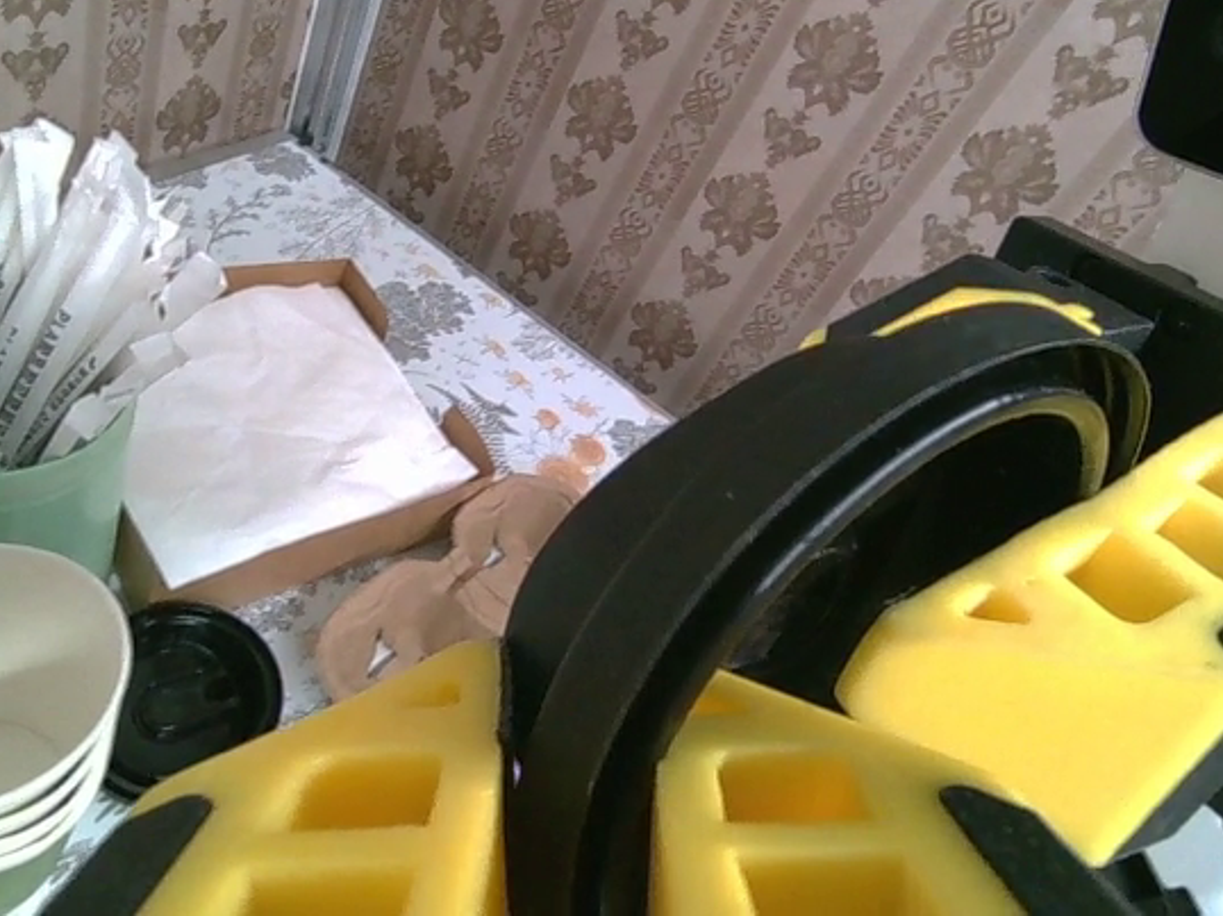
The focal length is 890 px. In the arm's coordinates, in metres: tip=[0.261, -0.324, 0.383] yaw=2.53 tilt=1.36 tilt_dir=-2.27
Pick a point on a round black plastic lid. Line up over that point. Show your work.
Round black plastic lid: pixel (801, 485)
Spot straight below the gripper: (575, 695)
Offset right in the picture ≈ 0.000 m
Offset up in the picture ≈ -0.006 m (as if seen from straight overhead; perspective puts the point's pixel above the landing spot)
Picture right, in the arm's axes = (cos(yaw), sin(yaw)) = (cos(2.53), sin(2.53)) = (-0.819, 0.574)
Picture up, in the arm's axes = (-sin(yaw), cos(yaw)) = (-0.574, -0.819)
Move = offset right × picture right + offset up × picture up = 0.000 × (-0.819, 0.574) + (-0.006) × (-0.574, -0.819) = (0.003, 0.005) m
Goal = tip + move = (0.261, -0.324) + (0.003, 0.005) = (0.264, -0.319) m
Length of the move = √(0.003² + 0.005²) = 0.006 m
Lined up before the move (within 0.02 m)? 0.006 < 0.02, so yes
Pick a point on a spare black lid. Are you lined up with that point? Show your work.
Spare black lid: pixel (187, 678)
Spot straight below the gripper: (575, 695)
Offset right in the picture ≈ -0.056 m
Offset up in the picture ≈ 0.181 m
Picture right, in the arm's axes = (cos(yaw), sin(yaw)) = (cos(2.53), sin(2.53)) = (-0.819, 0.574)
Picture up, in the arm's axes = (-sin(yaw), cos(yaw)) = (-0.574, -0.819)
Move = offset right × picture right + offset up × picture up = -0.056 × (-0.819, 0.574) + 0.181 × (-0.574, -0.819) = (-0.058, -0.180) m
Goal = tip + move = (0.261, -0.324) + (-0.058, -0.180) = (0.203, -0.504) m
Length of the move = √((-0.058)² + (-0.180)²) = 0.189 m
Lined up (within 0.02 m)? 0.189 ≥ 0.02, so no
